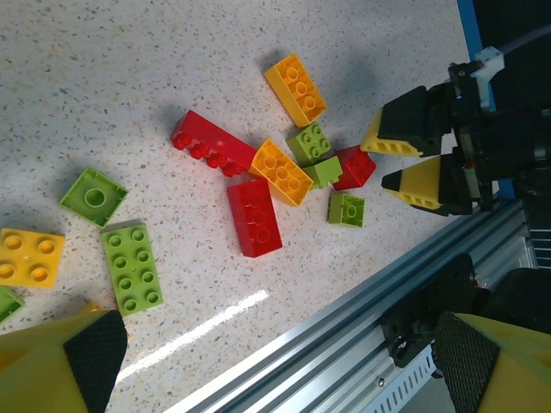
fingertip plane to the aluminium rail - 22 cm
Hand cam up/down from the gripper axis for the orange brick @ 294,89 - up
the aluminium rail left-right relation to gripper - right
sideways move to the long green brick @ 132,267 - 11 cm to the left
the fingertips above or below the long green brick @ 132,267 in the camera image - below
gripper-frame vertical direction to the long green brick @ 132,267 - down
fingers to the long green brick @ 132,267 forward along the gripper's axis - 13 cm
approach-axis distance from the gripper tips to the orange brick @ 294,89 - 27 cm
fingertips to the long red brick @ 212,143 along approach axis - 19 cm
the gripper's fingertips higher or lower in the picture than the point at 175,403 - higher
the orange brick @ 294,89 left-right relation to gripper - right
